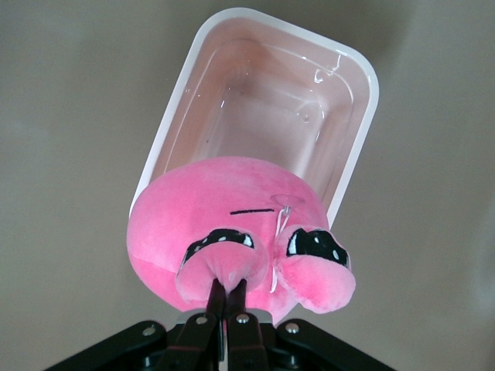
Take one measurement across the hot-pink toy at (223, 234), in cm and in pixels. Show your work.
True size ≈ 15.2 cm
Edge pixels: (128, 223), (345, 250)
Size in the image = √((345 − 128)² + (250 − 223)²) = 219 px
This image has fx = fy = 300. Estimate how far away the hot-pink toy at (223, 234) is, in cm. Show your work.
Depth = focal length × true size / size in the image = 300 × 15.2 / 219 = 20.8 cm
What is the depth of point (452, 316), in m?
0.51
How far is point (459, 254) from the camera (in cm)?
50.5
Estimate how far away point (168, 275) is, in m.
0.20
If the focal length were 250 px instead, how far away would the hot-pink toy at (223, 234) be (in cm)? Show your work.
Depth = focal length × true size / size in the image = 250 × 15.2 / 219 = 17.4 cm
